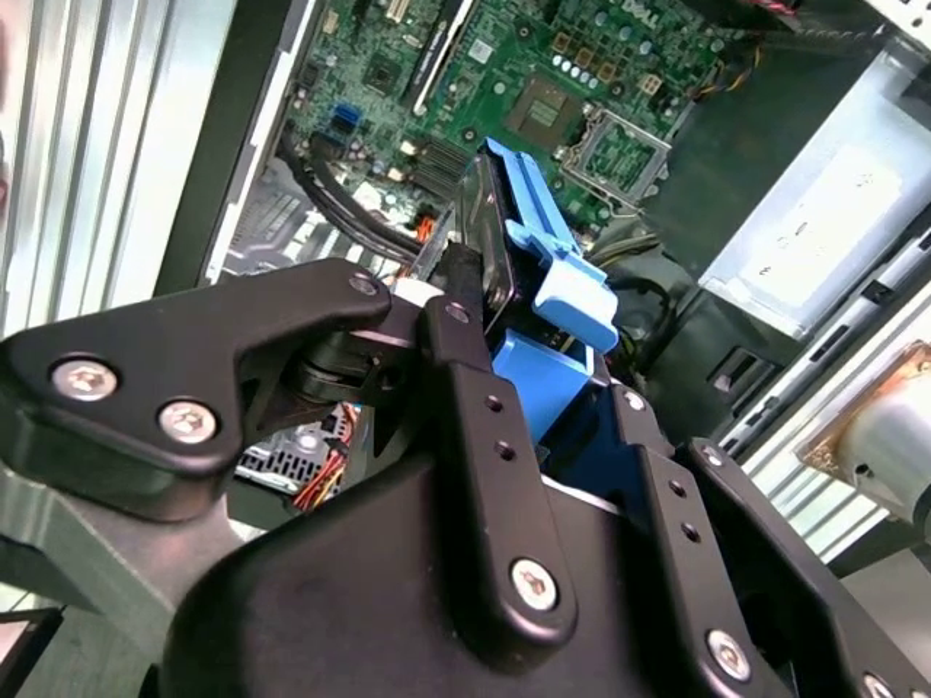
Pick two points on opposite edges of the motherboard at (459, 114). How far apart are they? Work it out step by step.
True size ~ 27.9 cm
Edges: (290, 114), (687, 114)
Size in the image = 687 - 290 = 397 px
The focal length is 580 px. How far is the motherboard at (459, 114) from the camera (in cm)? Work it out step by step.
Distance from the camera = focal length * true size / size in the image = 580 * 27.9 / 397 = 40.8 cm
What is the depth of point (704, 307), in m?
0.47
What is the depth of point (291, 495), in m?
0.37
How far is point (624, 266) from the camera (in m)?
0.47
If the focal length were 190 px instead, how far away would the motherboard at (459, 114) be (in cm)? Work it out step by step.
Distance from the camera = focal length * true size / size in the image = 190 * 27.9 / 397 = 13.4 cm
